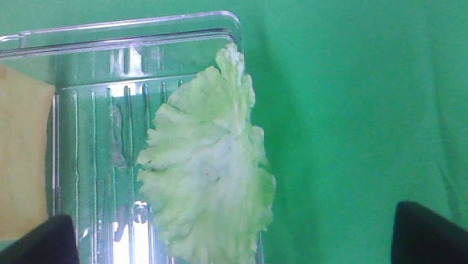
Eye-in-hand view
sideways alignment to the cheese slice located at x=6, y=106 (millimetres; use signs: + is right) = -113
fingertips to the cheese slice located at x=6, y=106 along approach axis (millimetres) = 109
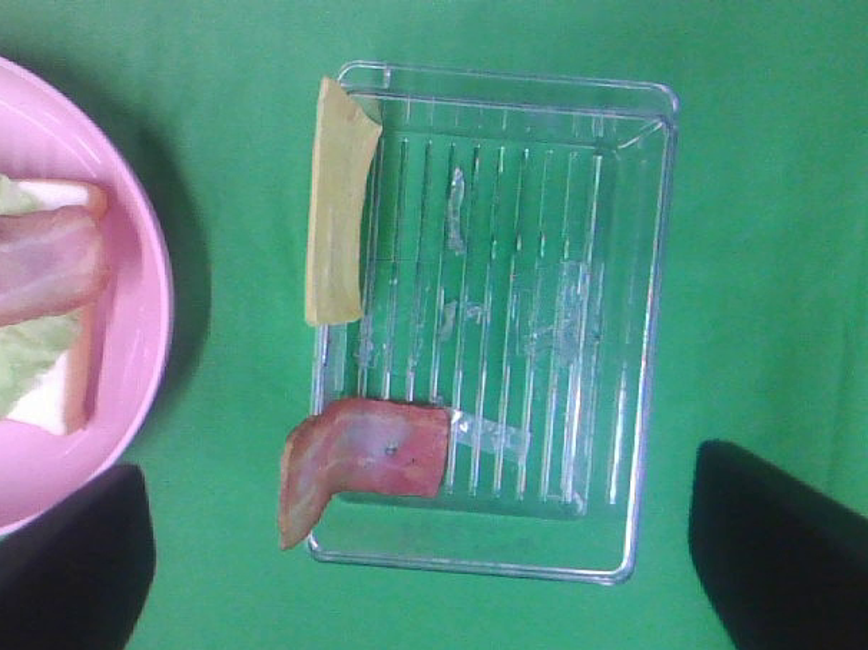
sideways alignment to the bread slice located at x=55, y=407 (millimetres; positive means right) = -147
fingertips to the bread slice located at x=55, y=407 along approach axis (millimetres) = 175
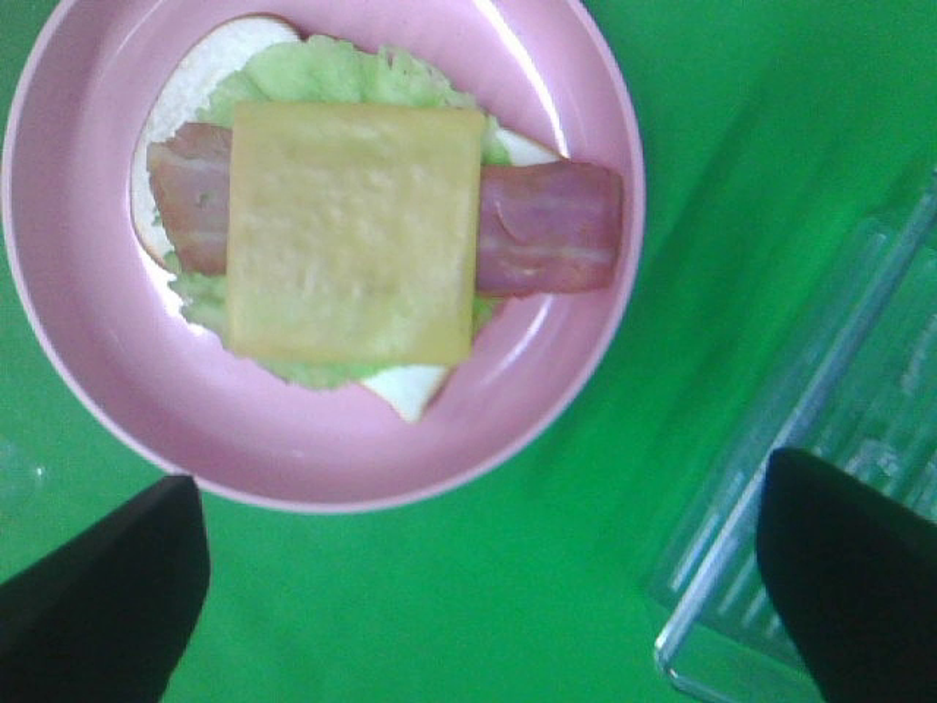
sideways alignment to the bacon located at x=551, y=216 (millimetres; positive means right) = +31
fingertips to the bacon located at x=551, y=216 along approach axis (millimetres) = 142
